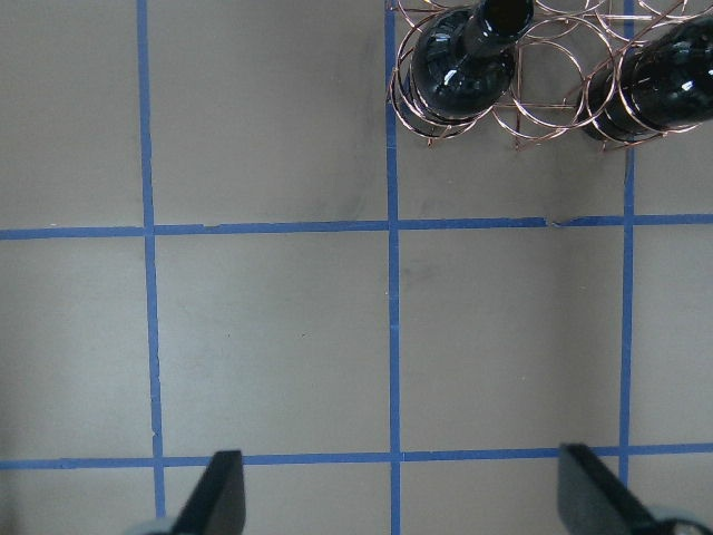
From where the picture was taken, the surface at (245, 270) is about 519mm away.
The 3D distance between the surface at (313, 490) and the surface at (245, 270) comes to 240mm.
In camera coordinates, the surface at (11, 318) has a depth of 520mm.
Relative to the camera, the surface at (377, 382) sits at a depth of 529mm.
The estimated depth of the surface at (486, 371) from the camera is 529mm.
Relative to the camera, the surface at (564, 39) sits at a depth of 505mm.
